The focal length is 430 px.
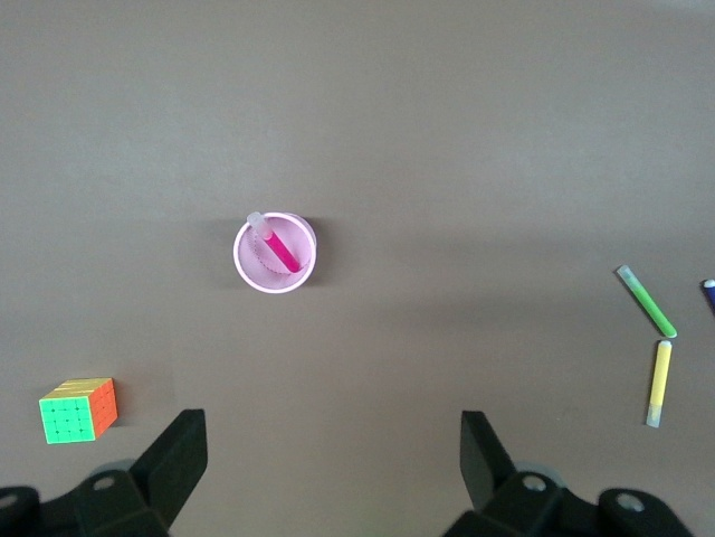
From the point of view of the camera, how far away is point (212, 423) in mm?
611

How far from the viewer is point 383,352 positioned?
0.61 m

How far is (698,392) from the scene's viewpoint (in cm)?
64.5

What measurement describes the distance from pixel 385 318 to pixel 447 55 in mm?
349

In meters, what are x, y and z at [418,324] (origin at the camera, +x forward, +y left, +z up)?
(0.602, -0.080, -0.072)

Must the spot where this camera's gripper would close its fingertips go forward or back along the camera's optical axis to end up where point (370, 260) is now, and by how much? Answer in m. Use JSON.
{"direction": "forward", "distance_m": 0.419}

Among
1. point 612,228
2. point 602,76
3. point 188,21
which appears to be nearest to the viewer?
point 188,21

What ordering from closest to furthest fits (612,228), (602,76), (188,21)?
(188,21) → (602,76) → (612,228)

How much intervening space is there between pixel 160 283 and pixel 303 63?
0.34 metres

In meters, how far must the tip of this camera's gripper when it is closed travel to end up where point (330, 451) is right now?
0.51

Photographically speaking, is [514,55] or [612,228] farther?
[612,228]

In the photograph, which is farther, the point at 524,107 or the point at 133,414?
the point at 133,414

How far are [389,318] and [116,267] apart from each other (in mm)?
368

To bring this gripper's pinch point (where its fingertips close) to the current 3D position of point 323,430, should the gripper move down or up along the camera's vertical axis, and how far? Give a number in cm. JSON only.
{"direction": "down", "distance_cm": 16.3}

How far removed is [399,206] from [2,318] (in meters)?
0.55

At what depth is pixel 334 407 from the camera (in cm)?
61.7

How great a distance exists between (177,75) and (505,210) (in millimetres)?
454

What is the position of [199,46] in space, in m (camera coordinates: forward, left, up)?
(0.526, 0.198, 0.278)

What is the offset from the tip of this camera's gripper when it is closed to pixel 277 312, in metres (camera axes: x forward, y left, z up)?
(0.424, 0.102, 0.009)

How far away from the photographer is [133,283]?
1.871 feet

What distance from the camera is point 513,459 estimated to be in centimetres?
64.7

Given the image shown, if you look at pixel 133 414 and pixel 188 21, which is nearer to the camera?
pixel 188 21

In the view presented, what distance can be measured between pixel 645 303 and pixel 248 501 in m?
0.64

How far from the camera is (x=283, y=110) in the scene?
0.54 m

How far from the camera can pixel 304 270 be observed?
52.8cm

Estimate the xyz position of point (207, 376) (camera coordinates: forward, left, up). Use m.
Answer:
(0.598, 0.213, -0.143)

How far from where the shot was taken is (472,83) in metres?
0.55
